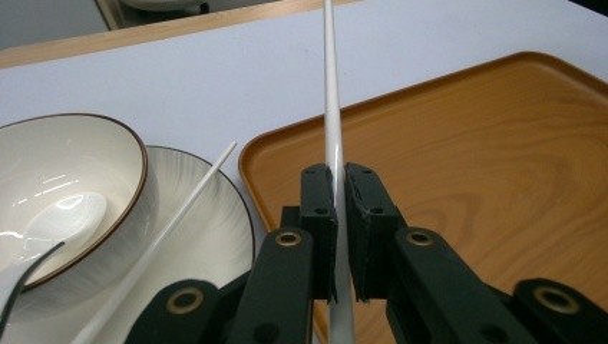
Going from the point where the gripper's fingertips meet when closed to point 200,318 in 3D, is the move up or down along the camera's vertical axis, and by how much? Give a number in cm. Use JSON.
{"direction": "down", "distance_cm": 1.7}

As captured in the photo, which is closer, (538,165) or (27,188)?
(27,188)

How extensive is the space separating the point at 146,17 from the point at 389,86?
66.31 inches

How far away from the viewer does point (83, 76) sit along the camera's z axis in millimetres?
327

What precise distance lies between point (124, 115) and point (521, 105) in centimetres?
38.7

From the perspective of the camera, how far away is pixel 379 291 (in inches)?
3.09

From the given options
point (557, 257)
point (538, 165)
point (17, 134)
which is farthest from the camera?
point (538, 165)

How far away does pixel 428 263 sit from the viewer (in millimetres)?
62

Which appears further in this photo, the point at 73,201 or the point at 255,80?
the point at 255,80

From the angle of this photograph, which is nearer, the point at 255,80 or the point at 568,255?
the point at 568,255

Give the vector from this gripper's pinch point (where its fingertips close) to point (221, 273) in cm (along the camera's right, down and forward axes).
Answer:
(-6.0, 5.4, 7.5)

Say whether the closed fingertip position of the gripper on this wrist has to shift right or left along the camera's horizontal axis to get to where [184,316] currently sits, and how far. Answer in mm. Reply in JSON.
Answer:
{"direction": "left", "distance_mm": 30}

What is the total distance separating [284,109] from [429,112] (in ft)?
0.459

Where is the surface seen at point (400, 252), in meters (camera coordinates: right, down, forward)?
(0.021, 0.017, 0.067)

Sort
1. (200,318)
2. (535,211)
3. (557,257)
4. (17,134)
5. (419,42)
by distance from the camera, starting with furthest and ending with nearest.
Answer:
(419,42) > (535,211) > (557,257) > (17,134) > (200,318)

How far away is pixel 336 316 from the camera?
0.080m

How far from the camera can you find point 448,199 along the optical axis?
9.21 inches

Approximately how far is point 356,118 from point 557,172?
17.1cm

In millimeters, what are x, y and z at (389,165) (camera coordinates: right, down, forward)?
(70, -6, 255)

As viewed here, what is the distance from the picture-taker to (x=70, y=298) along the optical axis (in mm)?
135

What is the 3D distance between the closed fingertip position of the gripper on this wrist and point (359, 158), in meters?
0.151

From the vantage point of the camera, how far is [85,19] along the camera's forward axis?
110.6 centimetres

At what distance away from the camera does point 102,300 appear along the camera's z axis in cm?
18.0

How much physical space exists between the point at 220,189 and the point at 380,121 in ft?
0.530

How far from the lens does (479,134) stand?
282 mm

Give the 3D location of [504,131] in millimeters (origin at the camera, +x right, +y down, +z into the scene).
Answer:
(184, -38, 285)

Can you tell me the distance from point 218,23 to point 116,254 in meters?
0.383
